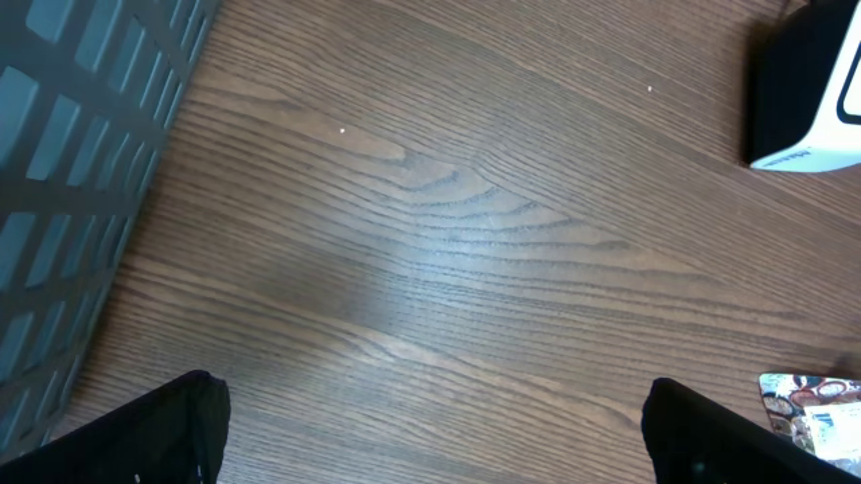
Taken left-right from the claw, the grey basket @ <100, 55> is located 4.1in to the left.
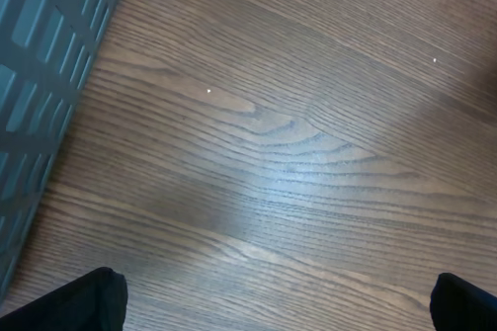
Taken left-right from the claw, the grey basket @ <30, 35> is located 4.1in to the left.
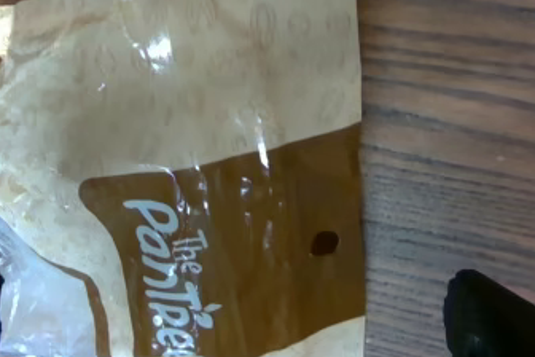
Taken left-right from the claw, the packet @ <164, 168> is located 0.6in to the left.
